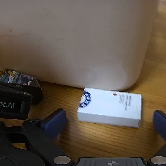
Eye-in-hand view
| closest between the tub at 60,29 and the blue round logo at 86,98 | the tub |
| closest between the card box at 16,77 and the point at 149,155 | the point at 149,155 |
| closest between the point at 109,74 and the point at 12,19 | the point at 12,19 |
